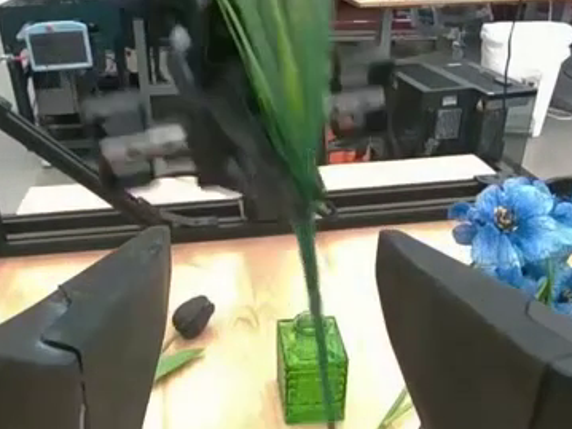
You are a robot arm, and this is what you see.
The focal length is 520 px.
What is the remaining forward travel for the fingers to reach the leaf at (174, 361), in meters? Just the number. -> 0.297
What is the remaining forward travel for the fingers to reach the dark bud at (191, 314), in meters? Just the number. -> 0.333
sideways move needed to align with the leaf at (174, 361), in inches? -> left by 2.5
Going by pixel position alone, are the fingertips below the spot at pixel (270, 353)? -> no
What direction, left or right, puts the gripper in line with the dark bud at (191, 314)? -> left
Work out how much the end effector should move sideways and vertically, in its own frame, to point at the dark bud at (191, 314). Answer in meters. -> left by 0.049, then down by 0.275
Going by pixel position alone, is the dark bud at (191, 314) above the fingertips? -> no
